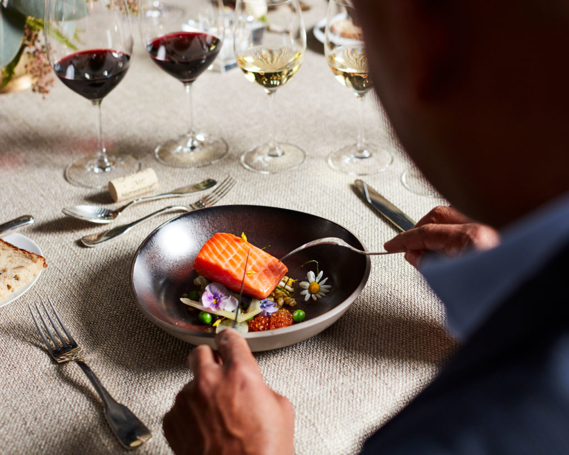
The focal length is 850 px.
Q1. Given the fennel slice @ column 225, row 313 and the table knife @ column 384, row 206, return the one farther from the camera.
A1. The table knife

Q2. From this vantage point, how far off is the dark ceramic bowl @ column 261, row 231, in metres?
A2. 0.784 metres

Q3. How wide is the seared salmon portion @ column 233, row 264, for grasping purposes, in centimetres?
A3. 4.1 centimetres

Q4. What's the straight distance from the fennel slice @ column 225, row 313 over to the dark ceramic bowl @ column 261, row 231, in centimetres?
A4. 13.2 centimetres

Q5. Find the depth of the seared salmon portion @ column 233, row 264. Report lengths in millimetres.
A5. 697 millimetres

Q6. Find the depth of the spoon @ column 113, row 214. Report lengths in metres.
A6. 0.847 metres

